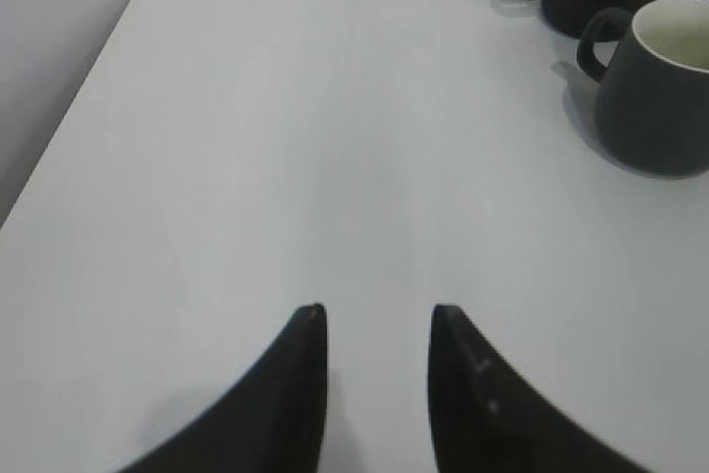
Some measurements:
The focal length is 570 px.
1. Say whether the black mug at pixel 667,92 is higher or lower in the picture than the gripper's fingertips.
higher
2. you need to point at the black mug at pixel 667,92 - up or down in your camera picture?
up
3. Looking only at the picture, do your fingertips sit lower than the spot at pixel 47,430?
no
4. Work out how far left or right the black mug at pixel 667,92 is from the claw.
16.6 cm right
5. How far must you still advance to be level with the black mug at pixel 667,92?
22.3 cm
